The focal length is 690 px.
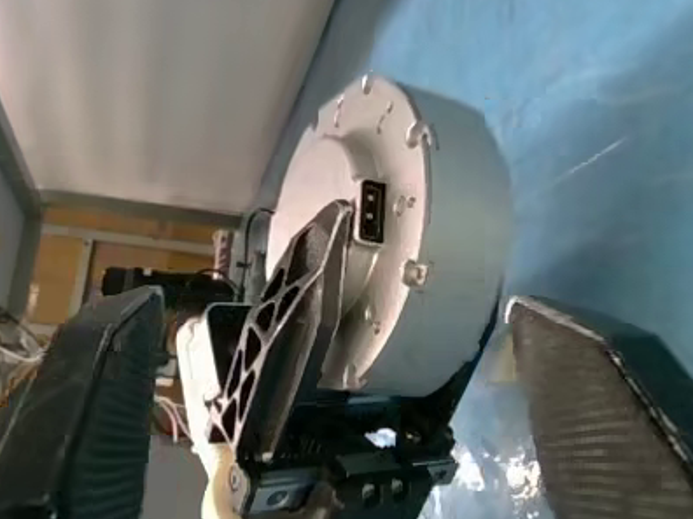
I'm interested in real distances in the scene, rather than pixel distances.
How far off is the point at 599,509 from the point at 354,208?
0.286 ft

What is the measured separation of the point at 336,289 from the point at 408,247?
0.022 meters

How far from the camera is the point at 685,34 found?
195 millimetres

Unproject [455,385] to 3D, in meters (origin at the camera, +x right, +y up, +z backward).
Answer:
(0.027, -0.031, -0.177)

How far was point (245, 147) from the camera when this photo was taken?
1084 millimetres

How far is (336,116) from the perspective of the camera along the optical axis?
0.613ft

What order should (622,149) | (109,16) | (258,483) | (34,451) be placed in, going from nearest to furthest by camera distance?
(34,451) → (258,483) → (622,149) → (109,16)

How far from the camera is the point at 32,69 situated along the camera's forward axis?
0.854 metres

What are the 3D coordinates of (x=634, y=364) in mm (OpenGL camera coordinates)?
(31, -12, -81)

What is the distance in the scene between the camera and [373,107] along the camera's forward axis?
6.52 inches

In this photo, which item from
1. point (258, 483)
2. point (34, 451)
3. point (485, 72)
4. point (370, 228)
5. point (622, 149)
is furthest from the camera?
point (485, 72)

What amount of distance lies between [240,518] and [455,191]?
0.116 metres

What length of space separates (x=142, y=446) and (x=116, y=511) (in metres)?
0.012

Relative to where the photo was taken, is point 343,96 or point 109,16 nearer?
point 343,96

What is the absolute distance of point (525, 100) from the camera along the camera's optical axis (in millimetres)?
282

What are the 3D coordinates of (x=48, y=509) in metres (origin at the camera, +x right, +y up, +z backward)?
(-0.026, -0.022, -0.058)

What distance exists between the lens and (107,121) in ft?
3.230

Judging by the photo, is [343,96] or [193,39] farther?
[193,39]

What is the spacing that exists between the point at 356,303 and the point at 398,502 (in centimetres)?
6.4

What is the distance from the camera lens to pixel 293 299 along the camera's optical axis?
0.542ft

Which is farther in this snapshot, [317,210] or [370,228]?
[317,210]

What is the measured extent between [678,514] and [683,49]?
6.27 inches

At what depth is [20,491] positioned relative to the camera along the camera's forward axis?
0.058 meters
